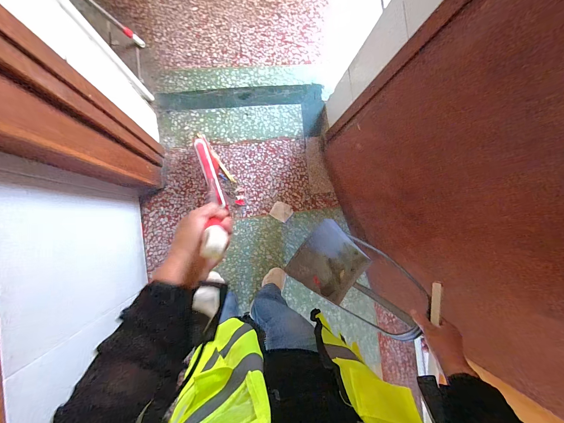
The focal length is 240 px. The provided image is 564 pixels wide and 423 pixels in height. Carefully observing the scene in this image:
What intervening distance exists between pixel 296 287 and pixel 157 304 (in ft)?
3.108

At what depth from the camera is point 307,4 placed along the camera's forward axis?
1156 millimetres

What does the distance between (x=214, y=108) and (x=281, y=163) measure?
40.1 centimetres

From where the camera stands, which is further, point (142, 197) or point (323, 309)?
point (323, 309)

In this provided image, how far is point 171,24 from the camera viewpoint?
108.1 centimetres

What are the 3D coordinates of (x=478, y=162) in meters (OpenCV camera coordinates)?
(0.373, -0.092, 0.457)

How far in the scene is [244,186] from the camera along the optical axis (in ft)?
3.692

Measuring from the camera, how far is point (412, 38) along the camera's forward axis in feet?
1.830

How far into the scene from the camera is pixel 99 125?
0.632 m

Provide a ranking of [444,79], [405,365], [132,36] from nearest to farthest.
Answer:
[444,79]
[132,36]
[405,365]

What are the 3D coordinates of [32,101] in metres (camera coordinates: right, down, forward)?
(-0.487, -0.214, 0.467)

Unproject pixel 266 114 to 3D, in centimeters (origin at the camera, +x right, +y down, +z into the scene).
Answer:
(-7.6, -46.3, 114.0)

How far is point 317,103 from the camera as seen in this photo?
1.171 meters

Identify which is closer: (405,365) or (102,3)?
(102,3)

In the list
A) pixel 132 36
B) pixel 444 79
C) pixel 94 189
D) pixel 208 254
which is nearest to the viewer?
pixel 208 254

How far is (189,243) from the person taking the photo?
0.300 metres

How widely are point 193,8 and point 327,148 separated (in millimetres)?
883

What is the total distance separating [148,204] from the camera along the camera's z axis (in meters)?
1.051

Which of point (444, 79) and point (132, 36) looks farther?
point (132, 36)

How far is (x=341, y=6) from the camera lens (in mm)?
1176

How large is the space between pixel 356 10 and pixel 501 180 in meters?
1.199

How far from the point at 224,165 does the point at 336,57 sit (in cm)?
75.3

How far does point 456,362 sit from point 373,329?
35.45 inches
